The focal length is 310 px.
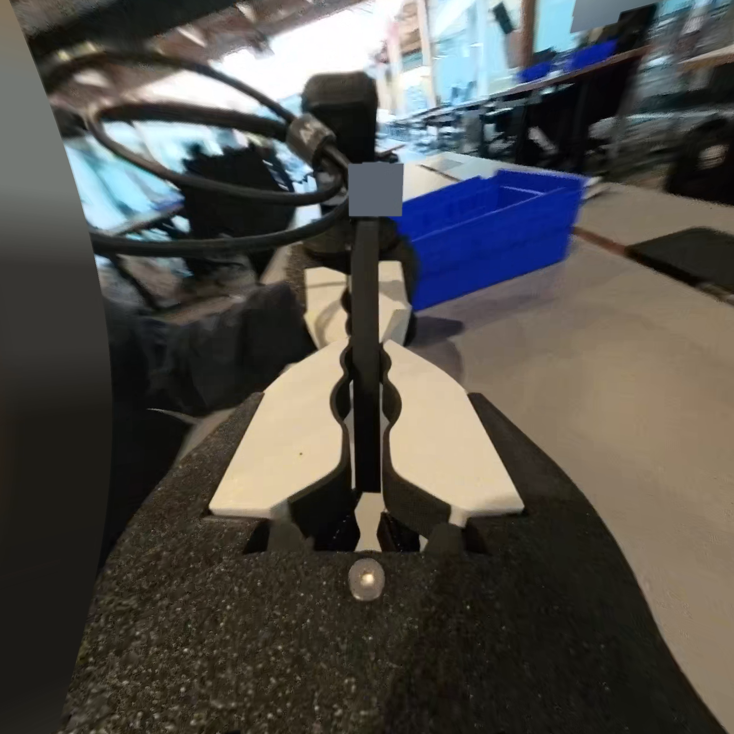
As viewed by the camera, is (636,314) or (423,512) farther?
(636,314)

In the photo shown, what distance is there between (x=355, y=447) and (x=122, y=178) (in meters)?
6.055

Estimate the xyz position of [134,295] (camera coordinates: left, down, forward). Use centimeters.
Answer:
(242.7, -74.8, 321.3)

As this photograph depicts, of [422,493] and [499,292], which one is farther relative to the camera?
[499,292]

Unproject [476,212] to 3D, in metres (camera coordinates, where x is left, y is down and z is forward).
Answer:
(-0.200, -0.280, 0.559)

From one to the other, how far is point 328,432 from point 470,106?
5098mm

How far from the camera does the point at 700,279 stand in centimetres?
33.7

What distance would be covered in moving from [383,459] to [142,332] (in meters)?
0.367

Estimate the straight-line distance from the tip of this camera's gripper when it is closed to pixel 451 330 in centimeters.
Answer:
26.7

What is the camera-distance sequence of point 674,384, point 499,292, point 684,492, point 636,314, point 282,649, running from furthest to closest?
point 499,292, point 636,314, point 674,384, point 684,492, point 282,649

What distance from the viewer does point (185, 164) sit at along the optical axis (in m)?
1.183

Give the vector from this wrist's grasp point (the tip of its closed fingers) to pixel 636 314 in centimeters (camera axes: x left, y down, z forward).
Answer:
(-28.1, -4.5, 17.9)

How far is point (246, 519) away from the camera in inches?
2.40

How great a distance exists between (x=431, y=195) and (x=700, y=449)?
49.5cm

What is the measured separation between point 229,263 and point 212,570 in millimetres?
4155

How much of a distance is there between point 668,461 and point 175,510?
28.5 cm

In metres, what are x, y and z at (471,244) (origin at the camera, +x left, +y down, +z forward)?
(-0.131, -0.154, 0.388)

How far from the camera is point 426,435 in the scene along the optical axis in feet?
0.260

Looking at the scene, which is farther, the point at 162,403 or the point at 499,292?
the point at 499,292

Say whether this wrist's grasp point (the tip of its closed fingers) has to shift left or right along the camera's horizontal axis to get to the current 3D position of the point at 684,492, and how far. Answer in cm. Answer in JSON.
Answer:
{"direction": "right", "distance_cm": 19.8}

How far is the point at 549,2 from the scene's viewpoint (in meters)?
4.582

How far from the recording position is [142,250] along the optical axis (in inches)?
3.88

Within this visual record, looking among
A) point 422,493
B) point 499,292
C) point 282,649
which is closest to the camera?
point 282,649

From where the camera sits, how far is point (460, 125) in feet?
14.818

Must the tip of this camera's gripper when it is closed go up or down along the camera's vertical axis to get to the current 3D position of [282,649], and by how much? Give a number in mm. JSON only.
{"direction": "down", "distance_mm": 48}

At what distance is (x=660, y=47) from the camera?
3.585 metres

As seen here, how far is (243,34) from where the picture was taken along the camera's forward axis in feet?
15.978
